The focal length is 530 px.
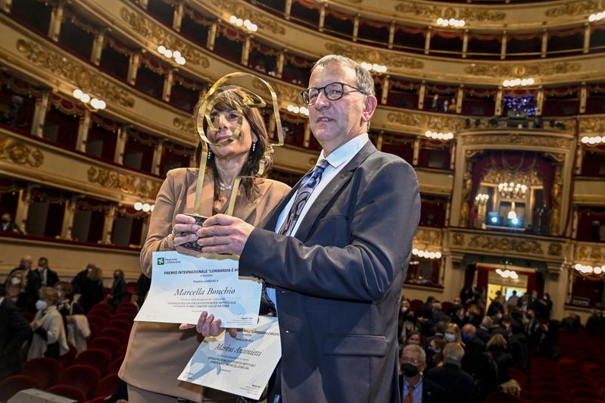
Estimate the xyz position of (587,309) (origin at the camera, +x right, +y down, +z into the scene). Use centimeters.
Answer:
(1117, 422, 2088)

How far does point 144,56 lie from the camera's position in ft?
59.1

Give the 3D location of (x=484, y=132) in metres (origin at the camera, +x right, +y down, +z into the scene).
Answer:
(7.92, -3.01, 23.16)

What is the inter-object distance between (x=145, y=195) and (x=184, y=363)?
650 inches

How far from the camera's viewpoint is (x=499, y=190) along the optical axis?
23694 millimetres

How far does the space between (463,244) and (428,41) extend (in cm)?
1001

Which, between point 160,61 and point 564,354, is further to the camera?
point 160,61

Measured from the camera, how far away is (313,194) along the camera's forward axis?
1.81 meters

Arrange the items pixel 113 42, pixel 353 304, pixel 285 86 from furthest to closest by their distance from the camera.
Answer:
pixel 285 86
pixel 113 42
pixel 353 304

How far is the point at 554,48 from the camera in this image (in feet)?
84.5

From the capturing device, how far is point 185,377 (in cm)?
176

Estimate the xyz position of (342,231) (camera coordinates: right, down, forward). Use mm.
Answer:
(121, 90, 1602)

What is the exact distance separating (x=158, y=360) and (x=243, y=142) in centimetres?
94

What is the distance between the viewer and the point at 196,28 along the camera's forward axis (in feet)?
74.3

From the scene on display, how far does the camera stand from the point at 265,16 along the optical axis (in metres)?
22.9

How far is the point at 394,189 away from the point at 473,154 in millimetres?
23180

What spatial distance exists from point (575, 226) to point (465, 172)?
4987 millimetres

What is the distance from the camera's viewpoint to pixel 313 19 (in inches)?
1022

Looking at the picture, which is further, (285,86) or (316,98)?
(285,86)

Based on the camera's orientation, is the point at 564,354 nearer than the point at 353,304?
No

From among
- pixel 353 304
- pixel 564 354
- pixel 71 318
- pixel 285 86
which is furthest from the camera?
pixel 285 86

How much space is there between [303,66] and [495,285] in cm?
1283

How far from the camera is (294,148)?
76.3ft
